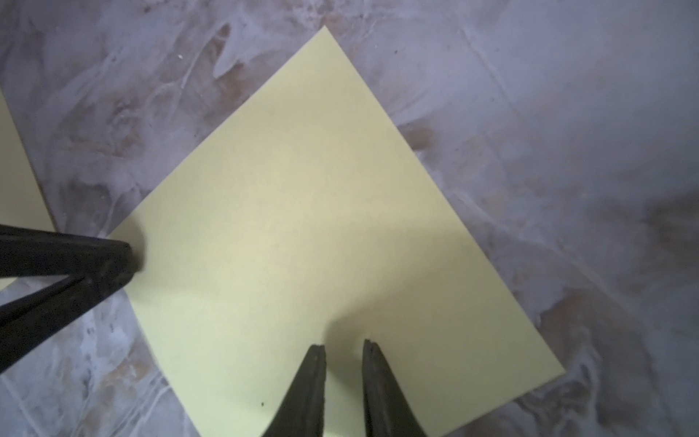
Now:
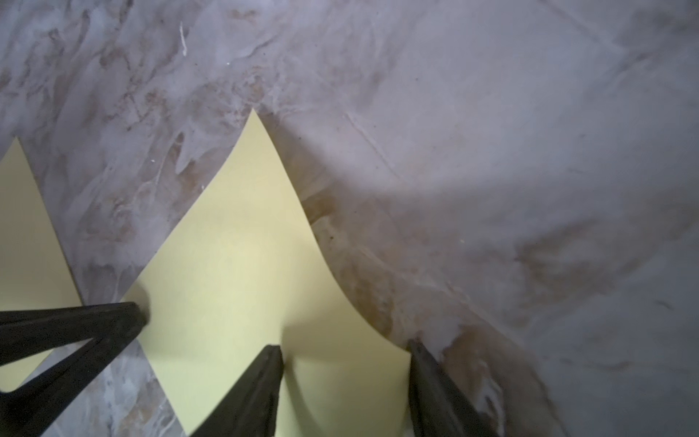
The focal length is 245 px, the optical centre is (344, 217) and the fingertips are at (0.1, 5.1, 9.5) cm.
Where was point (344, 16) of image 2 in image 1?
out of view
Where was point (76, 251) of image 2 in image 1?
[51, 163]
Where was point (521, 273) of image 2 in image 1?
[646, 236]
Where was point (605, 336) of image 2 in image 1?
out of view
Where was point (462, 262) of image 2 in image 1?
[580, 218]
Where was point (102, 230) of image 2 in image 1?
[94, 139]
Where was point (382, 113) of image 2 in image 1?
[508, 34]
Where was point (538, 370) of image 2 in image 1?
[646, 340]
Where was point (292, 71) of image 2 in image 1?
out of view
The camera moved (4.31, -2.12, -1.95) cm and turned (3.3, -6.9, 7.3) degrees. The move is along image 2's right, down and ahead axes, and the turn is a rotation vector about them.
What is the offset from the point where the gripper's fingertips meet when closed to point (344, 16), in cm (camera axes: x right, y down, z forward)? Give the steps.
Same point in image 1: out of view, so can't triangulate
Depth by eye: about 10.4 cm
Right of the camera: about 0.0 cm
Down from the camera: about -8.0 cm
Offset = (right, down, depth) - fingertips = (0.0, -8.0, 10.4) - (0.1, 5.1, 9.5) = (-0.1, -13.1, 0.9) cm
Would the fingertips close on that exact spot? no
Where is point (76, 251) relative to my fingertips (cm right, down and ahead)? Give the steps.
Same point in image 1: (51, 163)
Lens distortion: small, but non-square pixels can throw off triangulation
Depth by eye: about 16.5 cm
Right of the camera = (x - centre x) * depth / focal length = (76 - 344) * 16.5 / 245 = -18.0 cm
Down from the camera = (y - centre y) * depth / focal length = (251 - 217) * 16.5 / 245 = 2.3 cm
Offset = (right, down, depth) - fingertips = (-18.0, 2.3, 16.5) - (0.1, 5.1, 9.5) = (-18.1, -2.8, 7.0) cm
Would the fingertips close on that exact spot? no
